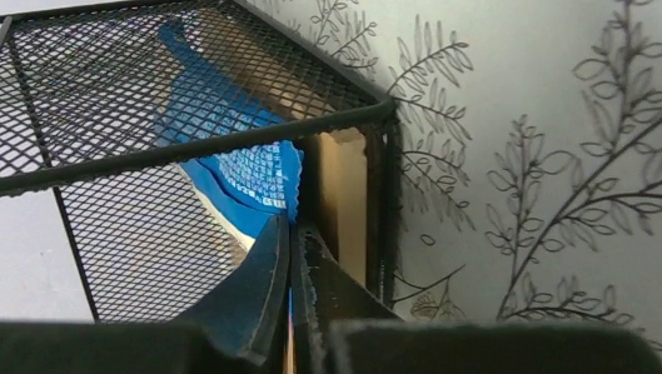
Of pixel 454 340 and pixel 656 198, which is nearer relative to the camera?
pixel 454 340

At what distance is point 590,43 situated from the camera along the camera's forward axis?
0.072m

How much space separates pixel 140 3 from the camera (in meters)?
0.227

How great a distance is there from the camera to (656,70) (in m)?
0.065

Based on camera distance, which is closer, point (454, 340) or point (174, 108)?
point (454, 340)

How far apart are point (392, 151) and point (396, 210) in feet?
0.054

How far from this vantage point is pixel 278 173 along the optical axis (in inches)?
5.54

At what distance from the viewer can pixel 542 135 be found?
0.084 metres

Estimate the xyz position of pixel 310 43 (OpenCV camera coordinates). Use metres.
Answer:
(-0.006, -0.043, 0.161)

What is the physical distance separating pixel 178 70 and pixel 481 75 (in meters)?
0.095

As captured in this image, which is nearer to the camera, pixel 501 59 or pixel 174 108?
pixel 501 59

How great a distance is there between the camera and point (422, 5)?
0.344ft

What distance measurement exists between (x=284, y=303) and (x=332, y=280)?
1.2cm

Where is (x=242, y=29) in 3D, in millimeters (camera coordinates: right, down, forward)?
(-32, -56, 190)

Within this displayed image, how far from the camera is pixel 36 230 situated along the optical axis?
504 millimetres

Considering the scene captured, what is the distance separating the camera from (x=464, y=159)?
10.4cm

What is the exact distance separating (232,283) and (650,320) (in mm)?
63

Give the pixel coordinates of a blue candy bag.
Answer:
(243, 156)
